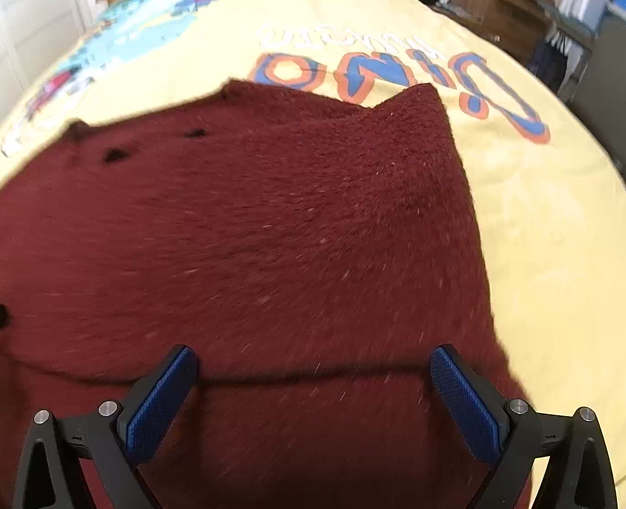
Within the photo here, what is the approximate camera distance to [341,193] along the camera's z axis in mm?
145

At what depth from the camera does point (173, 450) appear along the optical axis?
9.4cm

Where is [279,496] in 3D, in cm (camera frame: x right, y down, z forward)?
(-1.5, 10.4, 8.8)

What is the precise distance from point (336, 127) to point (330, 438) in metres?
0.17

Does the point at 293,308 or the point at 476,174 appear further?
the point at 476,174

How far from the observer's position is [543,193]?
0.18 m

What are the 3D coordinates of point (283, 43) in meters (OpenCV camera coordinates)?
(-0.038, -0.268, 0.281)

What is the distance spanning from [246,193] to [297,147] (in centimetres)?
4.4

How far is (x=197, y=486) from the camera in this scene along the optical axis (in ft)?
0.28

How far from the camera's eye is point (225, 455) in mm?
96

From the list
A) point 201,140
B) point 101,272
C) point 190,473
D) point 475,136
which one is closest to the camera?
point 190,473

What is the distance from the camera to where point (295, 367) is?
11.1 cm

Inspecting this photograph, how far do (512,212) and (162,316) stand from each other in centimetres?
23.1

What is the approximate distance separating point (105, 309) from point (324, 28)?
442mm

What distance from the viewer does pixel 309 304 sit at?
12.2 cm

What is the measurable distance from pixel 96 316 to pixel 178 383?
2.95 inches

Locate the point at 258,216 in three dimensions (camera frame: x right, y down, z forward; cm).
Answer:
(-2.8, -1.9, 14.2)

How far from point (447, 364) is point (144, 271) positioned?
148 mm

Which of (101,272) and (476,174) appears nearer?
(101,272)

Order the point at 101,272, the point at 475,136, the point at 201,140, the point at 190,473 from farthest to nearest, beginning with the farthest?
the point at 475,136 → the point at 201,140 → the point at 101,272 → the point at 190,473

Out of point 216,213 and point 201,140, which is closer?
point 216,213

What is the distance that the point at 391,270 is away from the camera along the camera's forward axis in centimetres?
12.7

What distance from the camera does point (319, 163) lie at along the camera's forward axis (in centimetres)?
15.6
